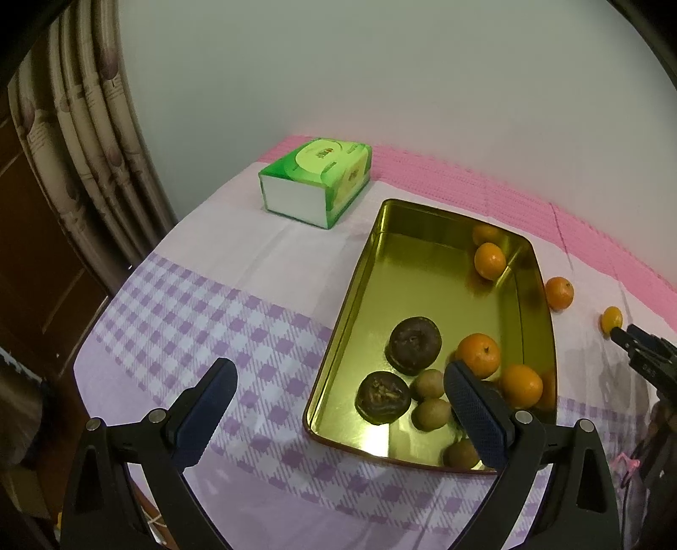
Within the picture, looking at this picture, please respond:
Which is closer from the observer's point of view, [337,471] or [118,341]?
[337,471]

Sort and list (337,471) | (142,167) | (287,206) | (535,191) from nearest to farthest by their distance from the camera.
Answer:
(337,471)
(287,206)
(535,191)
(142,167)

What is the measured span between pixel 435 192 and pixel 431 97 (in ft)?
0.59

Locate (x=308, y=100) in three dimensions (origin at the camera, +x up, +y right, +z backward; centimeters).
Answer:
(37.1, -6.1, -41.9)

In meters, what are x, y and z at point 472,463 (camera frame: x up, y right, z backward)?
(-0.123, 0.093, -0.131)

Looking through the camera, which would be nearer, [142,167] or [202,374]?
[202,374]

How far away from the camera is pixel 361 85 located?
366mm

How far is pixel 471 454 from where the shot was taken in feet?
0.44

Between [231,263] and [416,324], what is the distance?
197 mm

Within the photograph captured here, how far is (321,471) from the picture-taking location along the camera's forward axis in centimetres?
15.0

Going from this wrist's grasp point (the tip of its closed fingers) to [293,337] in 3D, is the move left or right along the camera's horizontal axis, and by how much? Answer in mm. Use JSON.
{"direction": "left", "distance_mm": 38}

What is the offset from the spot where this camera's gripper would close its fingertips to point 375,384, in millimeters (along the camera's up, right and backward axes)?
(-33, 25, -39)

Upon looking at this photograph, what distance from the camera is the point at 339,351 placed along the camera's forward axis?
0.646ft

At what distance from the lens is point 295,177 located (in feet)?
0.87

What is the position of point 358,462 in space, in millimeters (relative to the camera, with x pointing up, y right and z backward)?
(-125, 14, -154)

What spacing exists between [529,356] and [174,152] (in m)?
1.00

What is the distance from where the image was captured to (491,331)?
0.21 meters

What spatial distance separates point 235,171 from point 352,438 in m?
0.70

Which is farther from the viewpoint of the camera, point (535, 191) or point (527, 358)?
point (535, 191)

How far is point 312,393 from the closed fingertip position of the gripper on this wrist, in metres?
0.03

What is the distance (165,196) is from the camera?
2.785 ft

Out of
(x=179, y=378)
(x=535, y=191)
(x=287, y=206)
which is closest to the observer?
(x=179, y=378)

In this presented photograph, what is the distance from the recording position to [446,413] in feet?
0.51

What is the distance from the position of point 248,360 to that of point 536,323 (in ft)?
0.84

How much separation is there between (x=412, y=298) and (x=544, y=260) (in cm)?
22.3

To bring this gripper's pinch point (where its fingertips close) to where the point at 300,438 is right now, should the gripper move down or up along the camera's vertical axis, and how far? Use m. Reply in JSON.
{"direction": "down", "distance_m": 0.075}

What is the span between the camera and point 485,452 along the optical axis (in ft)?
0.21
